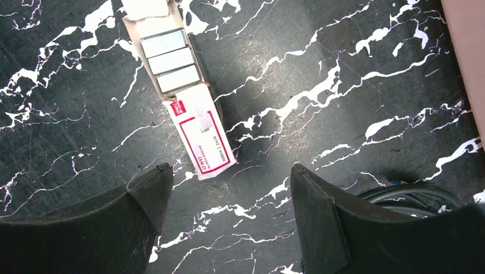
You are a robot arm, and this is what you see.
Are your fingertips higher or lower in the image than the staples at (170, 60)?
In the image, the fingertips appear lower than the staples at (170, 60).

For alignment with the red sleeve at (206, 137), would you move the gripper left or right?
left

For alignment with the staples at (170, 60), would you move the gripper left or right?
left

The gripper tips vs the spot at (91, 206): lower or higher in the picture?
The gripper tips are higher in the picture.

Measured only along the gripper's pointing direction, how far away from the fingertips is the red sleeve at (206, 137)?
4 cm more.

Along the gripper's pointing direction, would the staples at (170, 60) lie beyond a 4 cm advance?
Yes

